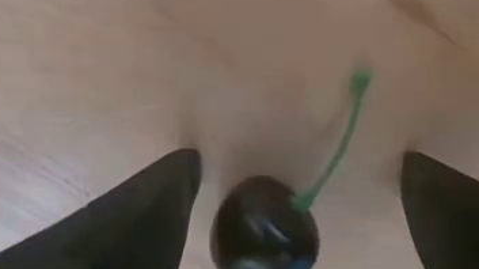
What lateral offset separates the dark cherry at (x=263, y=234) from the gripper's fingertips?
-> Left by 1.0 centimetres
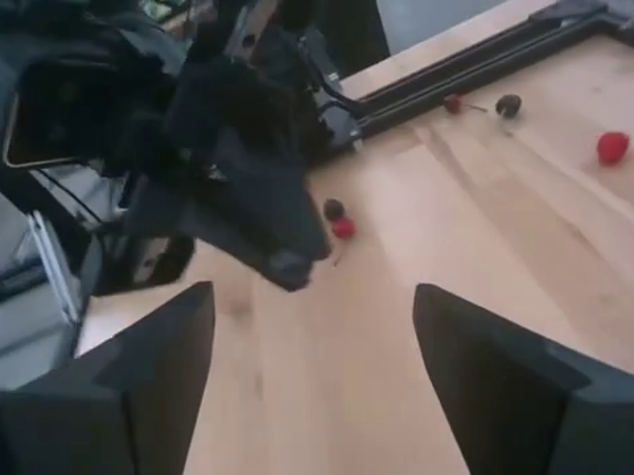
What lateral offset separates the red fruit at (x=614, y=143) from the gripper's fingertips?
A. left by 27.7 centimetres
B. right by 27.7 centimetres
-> B
